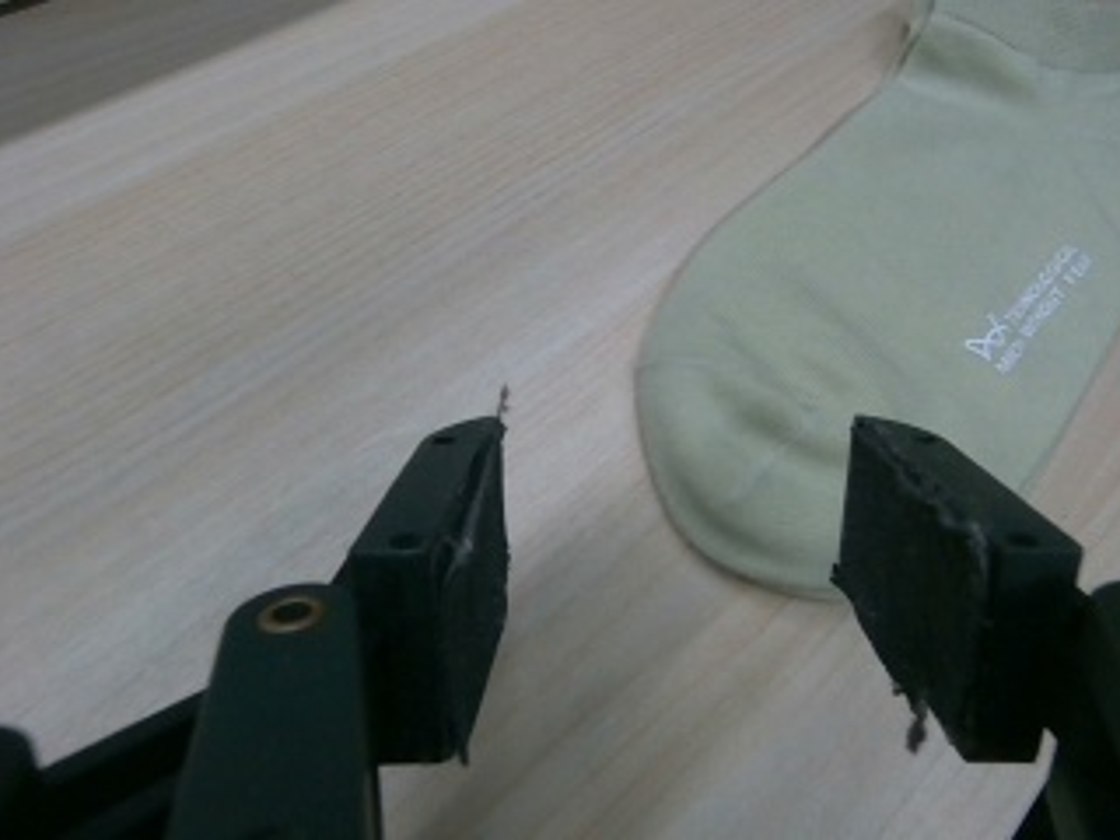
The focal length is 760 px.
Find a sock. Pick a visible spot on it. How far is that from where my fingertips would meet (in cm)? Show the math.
Where the fingertips would meet: at (680, 470), depth ≈ 11.4 cm
Sock: at (911, 288), depth ≈ 16.7 cm
Ahead = object depth - fingertip depth = 16.7 - 11.4 = 5.3 cm
Right of the fingertips ≈ 5.6 cm
Down from the fingertips ≈ -3.7 cm
Distance = sqrt(ahead^2 + right^2 + down^2) = sqrt(5.3^2 + 5.6^2 + (-3.7)^2) = 8.6 cm
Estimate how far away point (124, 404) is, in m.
0.126
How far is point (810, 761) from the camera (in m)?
0.120
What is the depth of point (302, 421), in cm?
13.0
